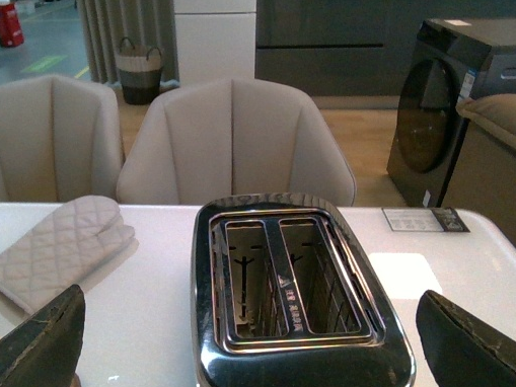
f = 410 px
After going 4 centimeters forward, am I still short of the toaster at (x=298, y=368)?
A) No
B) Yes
B
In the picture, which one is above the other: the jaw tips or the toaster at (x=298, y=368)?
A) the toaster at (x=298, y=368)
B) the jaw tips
B
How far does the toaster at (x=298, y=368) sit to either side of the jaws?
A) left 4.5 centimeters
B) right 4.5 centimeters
B
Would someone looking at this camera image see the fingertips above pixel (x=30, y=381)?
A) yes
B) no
A
